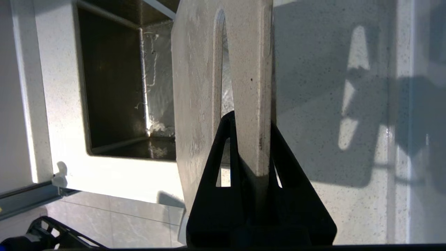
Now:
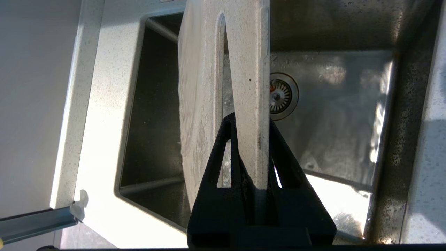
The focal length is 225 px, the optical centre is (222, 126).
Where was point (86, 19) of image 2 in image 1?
[18, 10]
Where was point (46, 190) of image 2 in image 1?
[26, 169]
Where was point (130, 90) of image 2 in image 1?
[79, 65]
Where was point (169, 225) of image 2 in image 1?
[137, 158]
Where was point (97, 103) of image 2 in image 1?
[52, 84]
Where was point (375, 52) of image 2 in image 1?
out of view
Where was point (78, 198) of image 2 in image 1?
[57, 171]
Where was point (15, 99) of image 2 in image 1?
out of view
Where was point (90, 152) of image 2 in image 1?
[57, 129]
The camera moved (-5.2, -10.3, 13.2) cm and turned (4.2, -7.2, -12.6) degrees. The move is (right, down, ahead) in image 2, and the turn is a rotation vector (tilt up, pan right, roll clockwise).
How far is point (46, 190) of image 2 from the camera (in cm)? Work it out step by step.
In image 1: (26, 169)
Lens distortion: small
Without the rotation = (26, 169) rotated by (-4.2, 7.2, 12.6) degrees = (64, 144)
Shift in y = 144 − 190 = -46 px
Pixels from centre = 144 − 126 = 18 px
Depth = (focal length × move down − pixels from centre × move ahead) / shift = (225 × (-10.3) − 18 × 13.2) / (-46) = (-2317.5 − 237.6) / (-46) = -2555.1 / (-46) = 55.5 cm
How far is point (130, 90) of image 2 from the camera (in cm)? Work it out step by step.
In image 1: (79, 65)
Lens distortion: small
Without the rotation = (79, 65) rotated by (-4.2, 7.2, 12.6) degrees = (131, 61)
Shift in y = 61 − 90 = -29 px
Pixels from centre = 61 − 126 = -65 px
Depth = (focal length × move down − pixels from centre × move ahead) / shift = (225 × (-10.3) − (-65) × 13.2) / (-29) = (-2317.5 − (-858)) / (-29) = -1459.5 / (-29) = 50.3 cm
